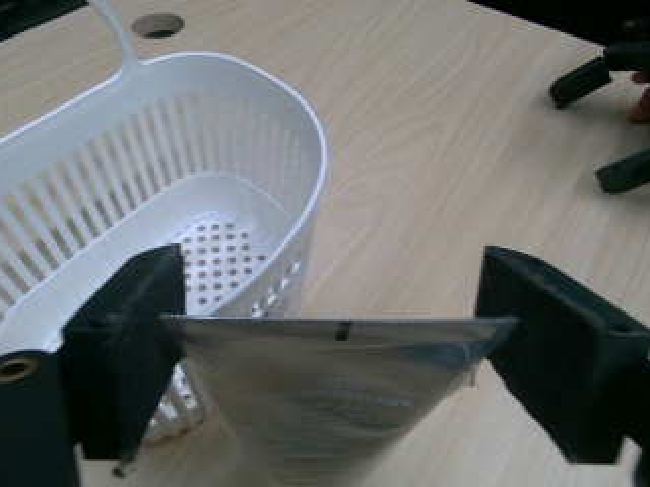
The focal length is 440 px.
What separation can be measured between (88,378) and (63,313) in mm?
177

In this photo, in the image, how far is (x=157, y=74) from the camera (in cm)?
19.6

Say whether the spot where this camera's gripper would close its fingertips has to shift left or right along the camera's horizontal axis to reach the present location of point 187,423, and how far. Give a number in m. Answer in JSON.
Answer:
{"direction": "left", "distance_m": 0.059}

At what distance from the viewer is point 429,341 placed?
7.3 centimetres

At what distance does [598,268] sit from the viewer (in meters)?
0.28

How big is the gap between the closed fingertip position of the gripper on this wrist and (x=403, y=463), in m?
0.13

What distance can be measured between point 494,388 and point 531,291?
0.526 ft

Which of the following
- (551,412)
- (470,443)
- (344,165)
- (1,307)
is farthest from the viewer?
(344,165)

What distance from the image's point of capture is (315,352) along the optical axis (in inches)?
2.91

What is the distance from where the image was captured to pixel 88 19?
41.0 cm

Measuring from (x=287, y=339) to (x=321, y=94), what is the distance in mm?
320

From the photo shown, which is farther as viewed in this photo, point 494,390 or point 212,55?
point 494,390

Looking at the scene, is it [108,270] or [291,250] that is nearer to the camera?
[291,250]

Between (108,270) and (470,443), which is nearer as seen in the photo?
(470,443)

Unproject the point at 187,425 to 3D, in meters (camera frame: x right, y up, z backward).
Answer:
(-0.059, -0.078, -0.185)

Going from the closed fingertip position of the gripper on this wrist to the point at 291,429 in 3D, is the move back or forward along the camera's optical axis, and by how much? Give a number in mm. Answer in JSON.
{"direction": "back", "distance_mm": 24}

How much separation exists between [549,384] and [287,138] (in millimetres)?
154

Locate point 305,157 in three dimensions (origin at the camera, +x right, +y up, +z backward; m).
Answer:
(-0.009, 0.037, -0.191)

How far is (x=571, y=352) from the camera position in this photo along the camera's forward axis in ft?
0.24

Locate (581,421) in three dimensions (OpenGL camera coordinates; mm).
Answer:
(40, -28, -72)

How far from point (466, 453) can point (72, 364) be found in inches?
7.45

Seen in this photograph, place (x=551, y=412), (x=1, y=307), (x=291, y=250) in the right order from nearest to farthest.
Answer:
(x=551, y=412) < (x=291, y=250) < (x=1, y=307)

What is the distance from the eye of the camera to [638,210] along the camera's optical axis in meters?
0.31

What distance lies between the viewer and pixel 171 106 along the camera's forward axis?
0.21 metres

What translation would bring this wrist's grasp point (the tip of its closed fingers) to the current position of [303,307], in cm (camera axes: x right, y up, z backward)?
(-1.3, -2.7, -12.6)

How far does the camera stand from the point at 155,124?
0.689 ft

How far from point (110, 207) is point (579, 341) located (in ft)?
0.67
